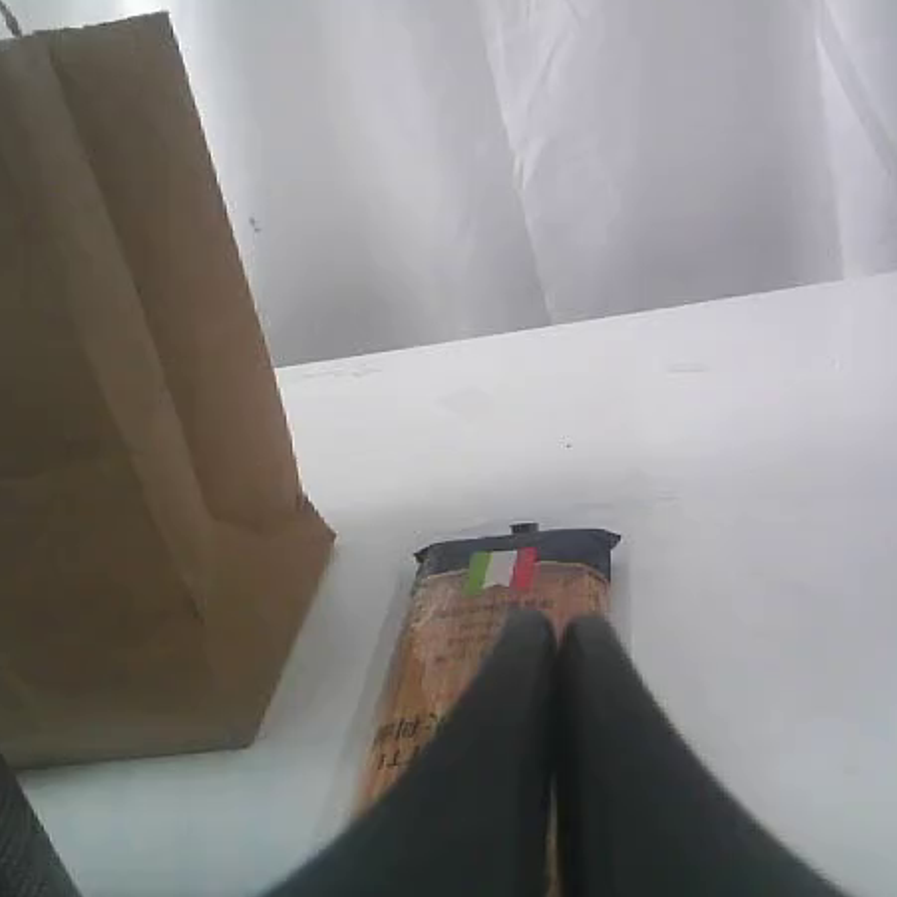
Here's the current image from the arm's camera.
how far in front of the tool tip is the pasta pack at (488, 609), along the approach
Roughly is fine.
10 in
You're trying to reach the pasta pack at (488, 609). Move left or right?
left
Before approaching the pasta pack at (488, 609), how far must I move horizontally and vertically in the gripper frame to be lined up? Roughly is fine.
1 in left, then 6 in down
